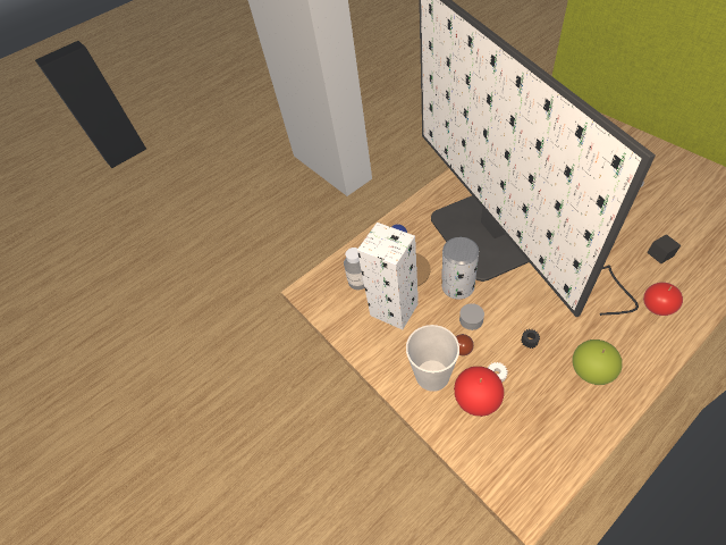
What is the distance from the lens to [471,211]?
1.084m

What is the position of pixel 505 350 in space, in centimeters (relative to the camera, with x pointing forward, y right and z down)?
(88.6, 26.3, 14.4)

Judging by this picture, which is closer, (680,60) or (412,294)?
(412,294)

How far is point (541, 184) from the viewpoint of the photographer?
76.7 cm

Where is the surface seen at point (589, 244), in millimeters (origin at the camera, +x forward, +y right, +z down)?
(713, 336, -41)

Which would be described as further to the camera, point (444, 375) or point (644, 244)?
point (644, 244)

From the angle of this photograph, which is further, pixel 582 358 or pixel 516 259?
pixel 516 259

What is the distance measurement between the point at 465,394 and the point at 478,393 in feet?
0.067

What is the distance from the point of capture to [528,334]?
883 millimetres

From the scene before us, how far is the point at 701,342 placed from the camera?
85.1 cm

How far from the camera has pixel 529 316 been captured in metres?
0.922

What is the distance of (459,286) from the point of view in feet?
3.028

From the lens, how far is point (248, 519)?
1.602 m

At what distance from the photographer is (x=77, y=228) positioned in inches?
100.45

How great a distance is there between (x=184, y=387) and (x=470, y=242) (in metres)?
1.471

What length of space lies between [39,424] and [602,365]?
2064mm

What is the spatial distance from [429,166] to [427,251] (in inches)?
61.97
